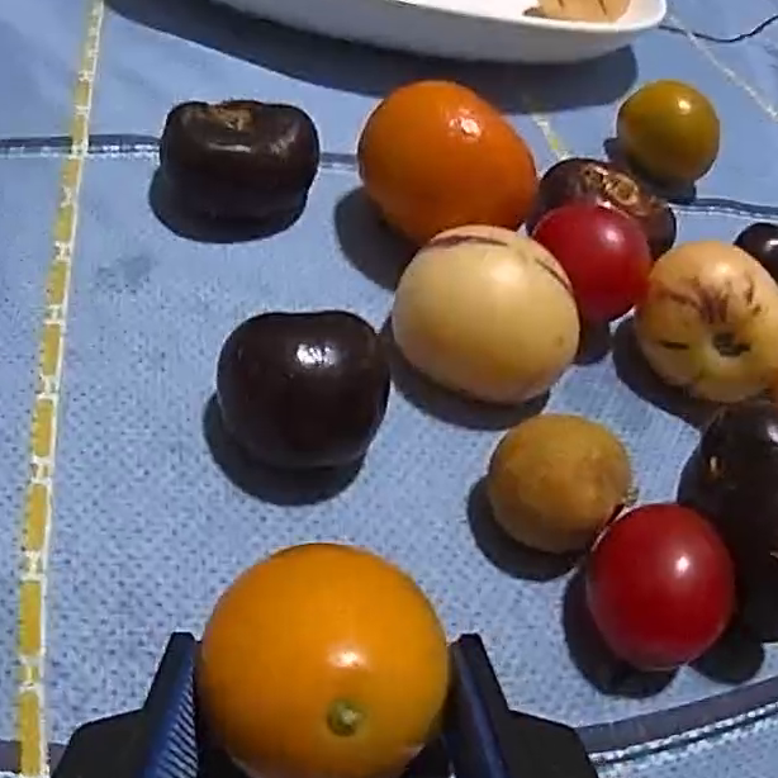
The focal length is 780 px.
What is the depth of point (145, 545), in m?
0.140
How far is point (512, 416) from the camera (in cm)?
17.0
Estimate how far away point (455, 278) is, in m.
0.153
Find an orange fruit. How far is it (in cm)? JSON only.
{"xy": [323, 648], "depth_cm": 10.3}
